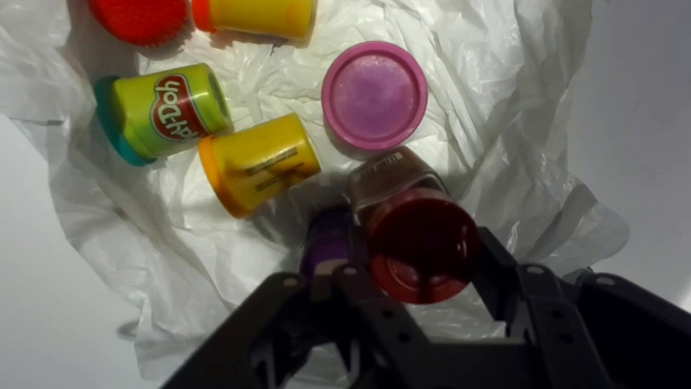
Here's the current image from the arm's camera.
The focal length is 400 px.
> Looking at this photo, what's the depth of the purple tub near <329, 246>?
about 21 cm
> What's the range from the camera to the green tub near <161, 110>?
about 20 cm
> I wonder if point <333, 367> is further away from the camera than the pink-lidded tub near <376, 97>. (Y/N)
Y
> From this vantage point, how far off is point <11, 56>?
about 17 cm
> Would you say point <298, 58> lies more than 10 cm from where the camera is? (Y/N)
Y
